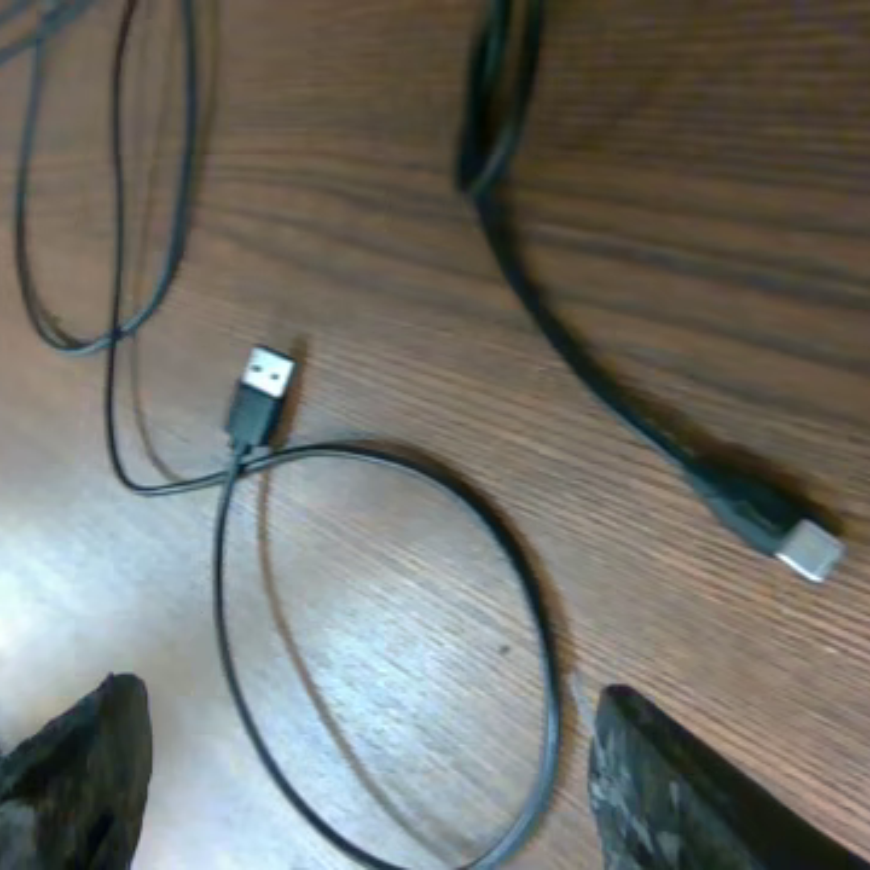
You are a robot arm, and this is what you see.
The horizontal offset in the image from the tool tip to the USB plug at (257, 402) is 3.7 cm to the left.
